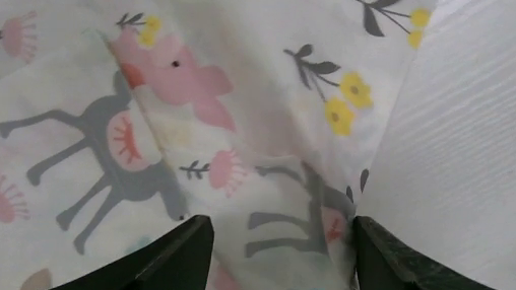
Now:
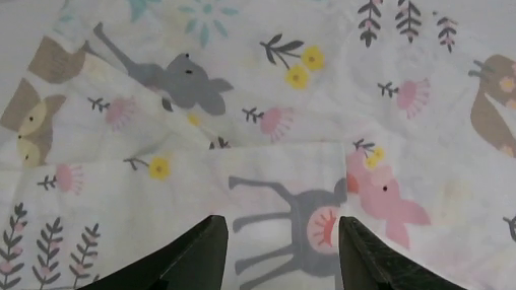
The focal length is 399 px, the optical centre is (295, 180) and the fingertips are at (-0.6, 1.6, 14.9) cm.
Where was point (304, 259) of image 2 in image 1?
[123, 186]
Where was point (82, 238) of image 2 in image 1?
out of view
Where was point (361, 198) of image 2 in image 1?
[152, 88]
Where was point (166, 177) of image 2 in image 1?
out of view
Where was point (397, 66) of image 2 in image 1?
out of view
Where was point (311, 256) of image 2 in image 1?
[127, 179]
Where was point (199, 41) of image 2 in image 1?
out of view
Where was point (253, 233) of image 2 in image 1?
[58, 178]
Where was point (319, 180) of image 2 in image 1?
[94, 86]
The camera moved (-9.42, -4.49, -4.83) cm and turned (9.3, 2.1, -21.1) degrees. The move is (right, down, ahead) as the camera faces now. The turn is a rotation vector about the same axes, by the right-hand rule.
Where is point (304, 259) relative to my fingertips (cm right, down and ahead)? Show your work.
Match in image 1: (123, 186)
Lens distortion: small
Without the rotation = (123, 186) rotated by (-9.3, -2.1, 21.1) degrees = (103, 184)
Parallax in x = 103 - 304 = -201 px
Pixels from centre = 103 - 295 = -192 px
Depth = (focal length · move right - pixels from centre · move ahead) / parallax = (399 · (-9.42) - (-192) · (-4.83)) / (-201) = (-3758.58 - 927.36) / (-201) = -4685.94 / (-201) = 23.3 cm
Right of the camera = (x - centre x) · depth / focal length = (304 - 295) · 23.3 / 399 = 0.5 cm
Down from the camera = (y - centre y) · depth / focal length = (259 - 180) · 23.3 / 399 = 4.6 cm
From the fingertips = (right, down, depth) - fingertips = (0.5, 4.6, 23.3) - (-0.6, 1.6, 14.9) = (1.1, 3.0, 8.4) cm
Would closing now pinch that exact spot? no
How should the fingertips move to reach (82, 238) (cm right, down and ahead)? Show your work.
Match in image 1: out of view, so can't triangulate
Depth by eye ≈ 24.7 cm
Right of the camera ≈ -13.3 cm
Down from the camera ≈ 3.7 cm
From the fingertips = (right, down, depth) - fingertips = (-13.3, 3.7, 24.7) - (-0.6, 1.6, 14.9) = (-12.7, 2.1, 9.8) cm
Would closing now pinch that exact spot? no
